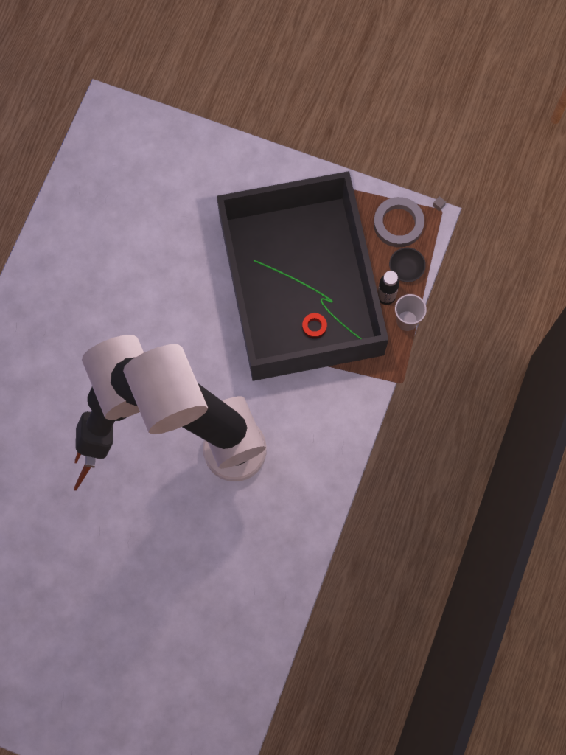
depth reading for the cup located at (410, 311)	9.1 feet.
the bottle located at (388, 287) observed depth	8.9 feet.
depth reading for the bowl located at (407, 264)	9.2 feet.
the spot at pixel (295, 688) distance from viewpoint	11.2 feet.
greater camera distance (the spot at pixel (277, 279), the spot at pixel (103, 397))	The spot at pixel (277, 279).
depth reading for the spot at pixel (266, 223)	9.3 feet.
